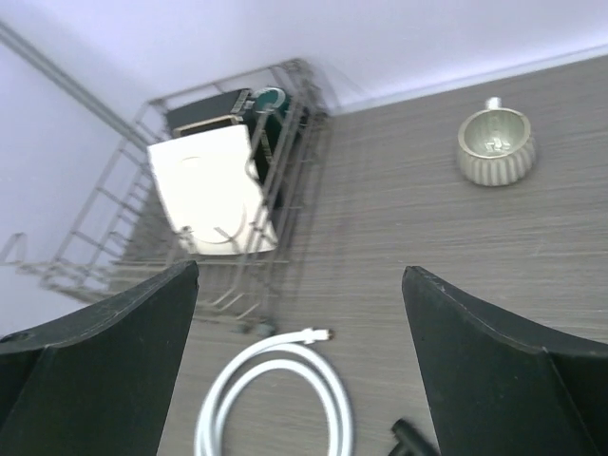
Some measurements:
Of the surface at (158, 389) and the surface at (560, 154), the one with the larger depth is the surface at (560, 154).
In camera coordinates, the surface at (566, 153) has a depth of 51.6 centimeters.
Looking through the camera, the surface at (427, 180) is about 59.7 centimeters away.
